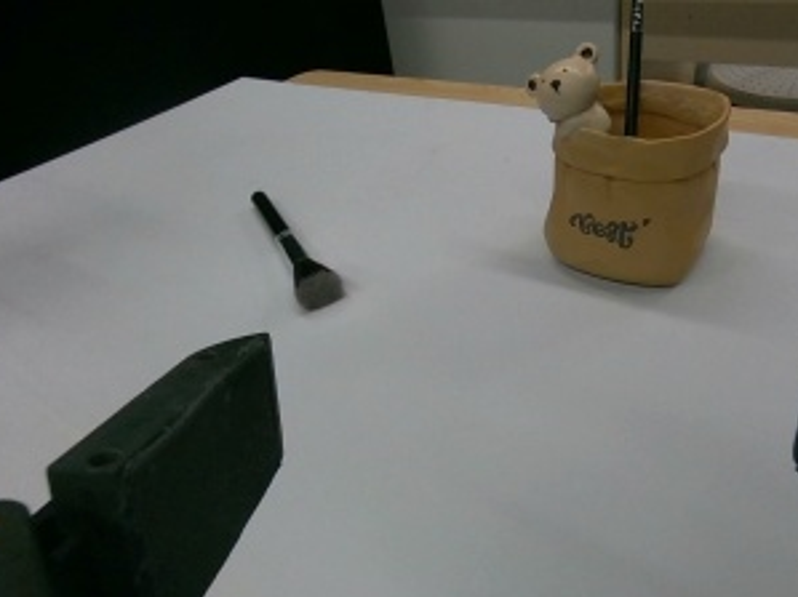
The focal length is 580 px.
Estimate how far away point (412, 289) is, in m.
0.308
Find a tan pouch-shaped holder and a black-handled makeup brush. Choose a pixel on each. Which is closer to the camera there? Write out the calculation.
Tan pouch-shaped holder: pixel (636, 185), depth ≈ 24.9 cm
Black-handled makeup brush: pixel (294, 251), depth ≈ 33.1 cm
Compare the depths: 24.9 < 33.1
Closer: tan pouch-shaped holder
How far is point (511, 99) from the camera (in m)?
0.561
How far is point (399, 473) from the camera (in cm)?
21.8
